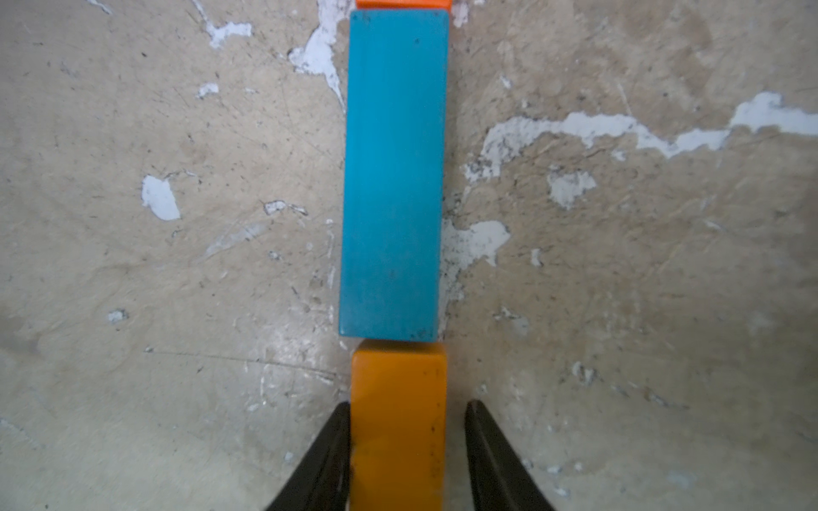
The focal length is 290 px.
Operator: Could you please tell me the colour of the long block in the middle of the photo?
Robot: The long block in the middle is blue.
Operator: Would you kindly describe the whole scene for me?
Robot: Rectangular blocks in blue and orange are lined up end to end on a worn, brownish-grey surface with pale, chipped patches. Two dark gripper fingers reach in from the bottom edge, on either side of the nearest block.
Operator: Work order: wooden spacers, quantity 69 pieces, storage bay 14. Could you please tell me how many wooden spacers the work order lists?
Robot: The work order lists 69 pieces.
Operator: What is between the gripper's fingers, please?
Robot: An orange block
